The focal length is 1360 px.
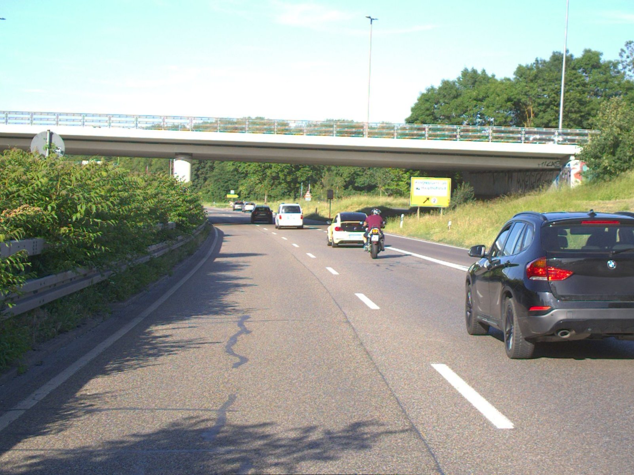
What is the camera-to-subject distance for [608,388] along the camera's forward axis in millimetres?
11991

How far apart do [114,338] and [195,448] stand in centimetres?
764

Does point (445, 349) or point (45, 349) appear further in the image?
point (445, 349)

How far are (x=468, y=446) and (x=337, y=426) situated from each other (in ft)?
3.99

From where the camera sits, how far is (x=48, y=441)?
9022 millimetres

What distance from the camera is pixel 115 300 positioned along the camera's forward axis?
19.1m

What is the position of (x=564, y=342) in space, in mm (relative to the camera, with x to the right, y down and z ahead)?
(2324, 983, 12781)

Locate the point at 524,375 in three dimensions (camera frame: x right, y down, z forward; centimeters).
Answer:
(195, 129, 1278)

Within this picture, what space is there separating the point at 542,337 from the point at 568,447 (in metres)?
4.18

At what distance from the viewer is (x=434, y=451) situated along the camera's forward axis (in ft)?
28.8

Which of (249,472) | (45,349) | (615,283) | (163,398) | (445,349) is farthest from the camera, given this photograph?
(445,349)

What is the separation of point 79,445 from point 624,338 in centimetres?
577

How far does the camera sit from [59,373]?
42.0ft

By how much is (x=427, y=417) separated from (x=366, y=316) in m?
9.58

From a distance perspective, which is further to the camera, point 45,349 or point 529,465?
point 45,349

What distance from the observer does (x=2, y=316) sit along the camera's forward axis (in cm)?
1221

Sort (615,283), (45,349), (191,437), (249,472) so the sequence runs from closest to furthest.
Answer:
(249,472)
(191,437)
(615,283)
(45,349)

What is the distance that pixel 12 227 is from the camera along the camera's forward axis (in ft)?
43.7

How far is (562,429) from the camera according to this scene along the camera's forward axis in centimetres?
968

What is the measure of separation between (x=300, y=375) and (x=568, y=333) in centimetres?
251

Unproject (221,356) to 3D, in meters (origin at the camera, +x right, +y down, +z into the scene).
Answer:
(-1.01, 1.25, 14.31)

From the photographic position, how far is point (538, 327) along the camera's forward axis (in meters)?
13.3
